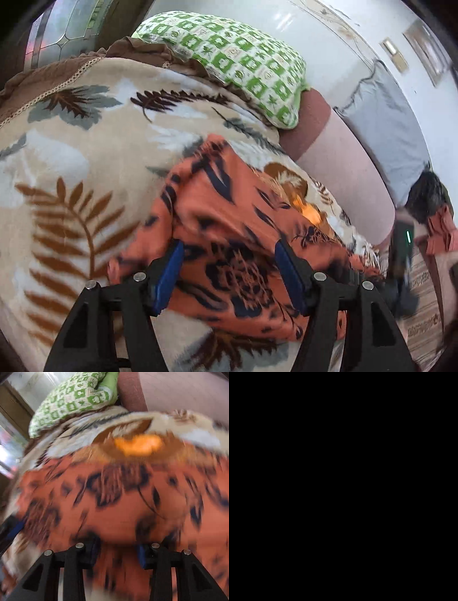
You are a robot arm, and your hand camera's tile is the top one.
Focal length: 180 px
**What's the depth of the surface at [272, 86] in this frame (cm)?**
I'd estimate 32.5 cm.

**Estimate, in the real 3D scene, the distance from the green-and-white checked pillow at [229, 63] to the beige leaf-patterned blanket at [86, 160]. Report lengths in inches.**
That's roughly 13.4 in.

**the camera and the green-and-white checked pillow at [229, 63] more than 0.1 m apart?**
yep

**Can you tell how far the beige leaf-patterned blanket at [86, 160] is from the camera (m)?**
About 0.132 m from the camera.

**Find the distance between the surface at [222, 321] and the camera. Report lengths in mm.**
The depth is 114 mm.

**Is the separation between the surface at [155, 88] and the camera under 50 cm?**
yep

